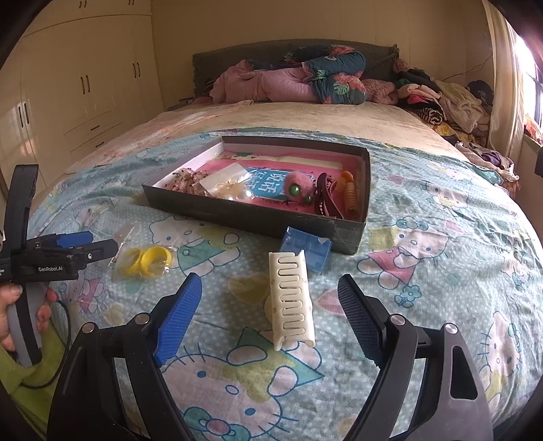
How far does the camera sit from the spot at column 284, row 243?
177 millimeters
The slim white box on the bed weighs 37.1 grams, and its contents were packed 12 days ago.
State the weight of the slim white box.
The slim white box weighs 37.1 grams.
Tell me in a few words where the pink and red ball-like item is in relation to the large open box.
Inside the open box
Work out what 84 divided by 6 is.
84 divided by 6 is 14.
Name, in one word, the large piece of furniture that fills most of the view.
Bed
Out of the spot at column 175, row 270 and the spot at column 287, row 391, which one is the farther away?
the spot at column 175, row 270
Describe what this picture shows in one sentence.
Black gripper arms reach over a bed with a patterned cover, where a slim white box stands in front of a dark open box of assorted items, with a pile of clothes behind.
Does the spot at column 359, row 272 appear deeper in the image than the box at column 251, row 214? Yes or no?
no
